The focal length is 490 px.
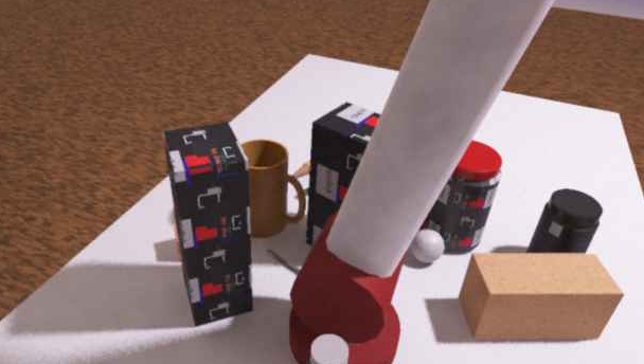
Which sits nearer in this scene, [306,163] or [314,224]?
[314,224]

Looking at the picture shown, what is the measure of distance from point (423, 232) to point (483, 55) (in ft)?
1.197

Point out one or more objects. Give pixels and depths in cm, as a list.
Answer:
- box (212, 219): 46.1 cm
- mug (270, 187): 61.3 cm
- jar (466, 199): 59.9 cm

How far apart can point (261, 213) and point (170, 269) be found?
0.132 meters

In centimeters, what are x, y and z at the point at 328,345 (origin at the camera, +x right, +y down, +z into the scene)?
(0.5, 13.1, 39.6)

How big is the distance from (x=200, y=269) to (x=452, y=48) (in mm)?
329

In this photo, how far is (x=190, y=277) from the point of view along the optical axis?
0.492m

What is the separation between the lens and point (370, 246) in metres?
0.404

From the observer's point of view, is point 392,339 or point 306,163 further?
point 306,163

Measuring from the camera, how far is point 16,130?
2.151m

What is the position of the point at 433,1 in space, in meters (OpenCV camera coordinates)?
(0.070, -0.114, 0.303)

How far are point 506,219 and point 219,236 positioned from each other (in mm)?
447

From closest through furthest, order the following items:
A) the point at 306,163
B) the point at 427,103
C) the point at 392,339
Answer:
the point at 427,103 → the point at 392,339 → the point at 306,163

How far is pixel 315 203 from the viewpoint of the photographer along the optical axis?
1.996 feet

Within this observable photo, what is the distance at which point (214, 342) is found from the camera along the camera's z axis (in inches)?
20.63

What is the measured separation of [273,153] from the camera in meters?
0.656

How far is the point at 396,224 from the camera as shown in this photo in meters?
0.385

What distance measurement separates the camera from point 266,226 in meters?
0.649
